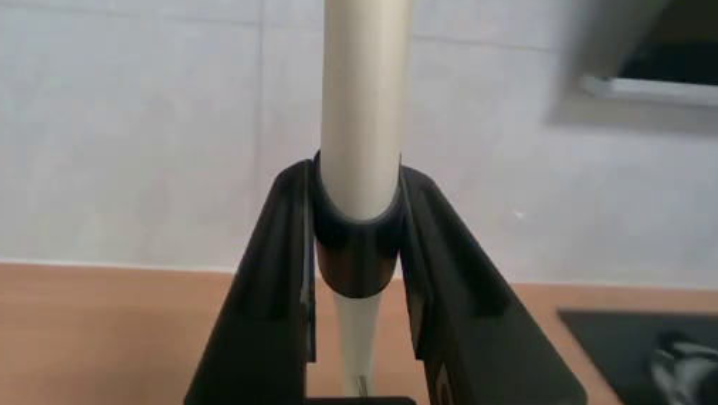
Distance of point 694,346 from the lens?
0.789 m.
Depth of point 515,135 from the viewer?
0.736 m.
What distance is there between point 694,346 and point 102,387?
0.881 m.
Now find how far point 515,135 is from point 700,108.
0.293 m.
does point 50,139 exceed 0.4 m in distance from the camera
Return a boolean.
True
Which of point 700,108 and point 129,104 is at the greater distance from the camera?
Point 700,108.
What's the camera's distance to point 102,387?
0.513 m.
In this picture, how far from the camera is point 102,225?
0.707 m.
